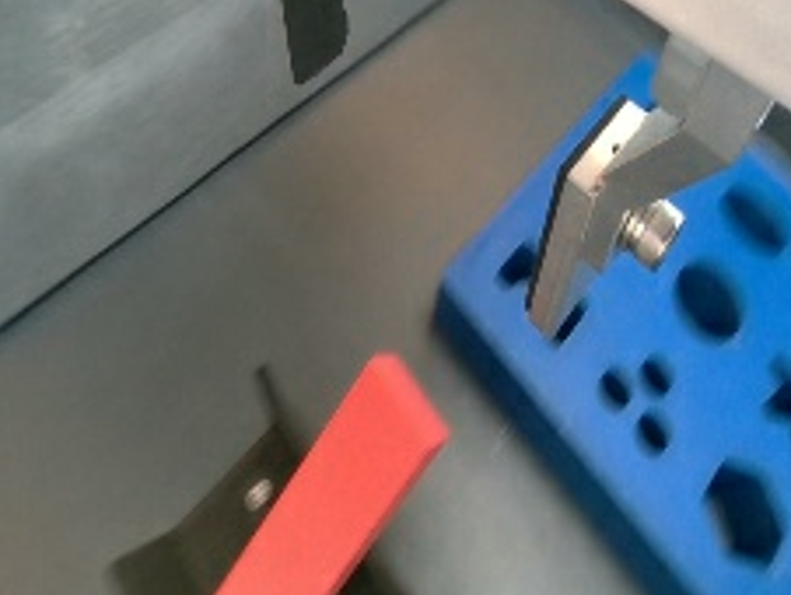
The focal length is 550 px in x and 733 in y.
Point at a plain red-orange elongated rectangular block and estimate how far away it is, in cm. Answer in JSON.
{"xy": [386, 432], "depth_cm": 23.7}
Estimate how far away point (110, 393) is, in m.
0.34
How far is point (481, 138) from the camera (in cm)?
44.3
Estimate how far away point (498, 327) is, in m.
0.33
